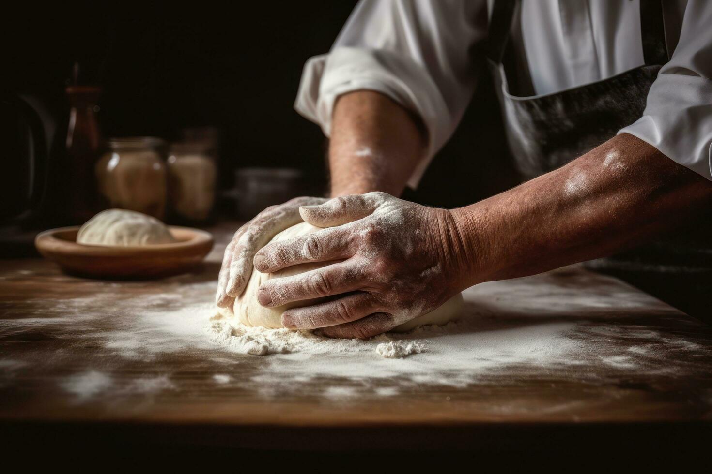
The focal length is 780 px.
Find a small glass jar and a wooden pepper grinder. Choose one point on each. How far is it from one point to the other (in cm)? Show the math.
Small glass jar: at (134, 175), depth ≈ 112.1 cm
Wooden pepper grinder: at (81, 153), depth ≈ 111.4 cm
Gap in the image plane ≈ 8.0 cm
Depth gap = 112.1 - 111.4 = 0.7 cm
Total distance = √(gap in the image plane² + depth gap²) = √(8.0² + 0.7²) = 8.0 cm
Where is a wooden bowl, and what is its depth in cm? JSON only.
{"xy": [124, 256], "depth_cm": 89.0}
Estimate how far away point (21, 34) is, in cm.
113.5
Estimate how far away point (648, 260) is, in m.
1.012
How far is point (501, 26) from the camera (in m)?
0.997
